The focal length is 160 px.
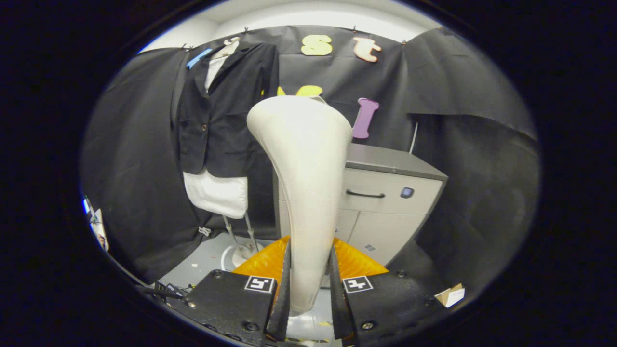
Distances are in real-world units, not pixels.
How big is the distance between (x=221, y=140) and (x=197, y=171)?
179 millimetres

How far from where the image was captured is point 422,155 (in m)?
0.745

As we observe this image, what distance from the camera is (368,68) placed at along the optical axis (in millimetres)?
701

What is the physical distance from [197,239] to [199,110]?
3.403 feet

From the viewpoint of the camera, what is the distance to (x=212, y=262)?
26.19 inches

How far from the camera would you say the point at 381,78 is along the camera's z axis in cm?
73.3

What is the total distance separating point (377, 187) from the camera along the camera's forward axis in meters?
0.415

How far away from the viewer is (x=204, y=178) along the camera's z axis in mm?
482

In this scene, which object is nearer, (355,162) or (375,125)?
(355,162)

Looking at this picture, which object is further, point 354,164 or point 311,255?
point 354,164

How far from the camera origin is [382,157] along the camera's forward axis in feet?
1.585

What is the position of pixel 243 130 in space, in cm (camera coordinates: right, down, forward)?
(-21.8, -16.2, 43.2)

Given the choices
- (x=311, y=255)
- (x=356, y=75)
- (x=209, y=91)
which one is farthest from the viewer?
(x=356, y=75)

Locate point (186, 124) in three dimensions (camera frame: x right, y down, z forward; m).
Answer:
(-0.487, -0.227, 0.409)

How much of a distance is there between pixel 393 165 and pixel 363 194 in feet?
0.445

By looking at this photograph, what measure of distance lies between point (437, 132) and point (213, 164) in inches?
40.73

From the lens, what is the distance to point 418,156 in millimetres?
800
